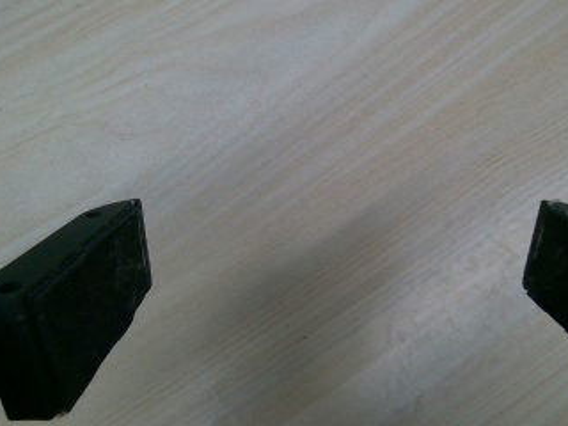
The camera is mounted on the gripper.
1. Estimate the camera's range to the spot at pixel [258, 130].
5.7 in
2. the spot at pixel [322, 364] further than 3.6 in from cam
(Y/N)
Y
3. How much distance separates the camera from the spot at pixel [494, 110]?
5.7 in
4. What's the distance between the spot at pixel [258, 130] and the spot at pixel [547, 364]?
5.5 in
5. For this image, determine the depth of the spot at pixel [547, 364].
5.3 in
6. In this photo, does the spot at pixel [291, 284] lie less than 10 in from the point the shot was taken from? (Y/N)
Y
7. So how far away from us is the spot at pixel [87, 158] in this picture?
5.6 in
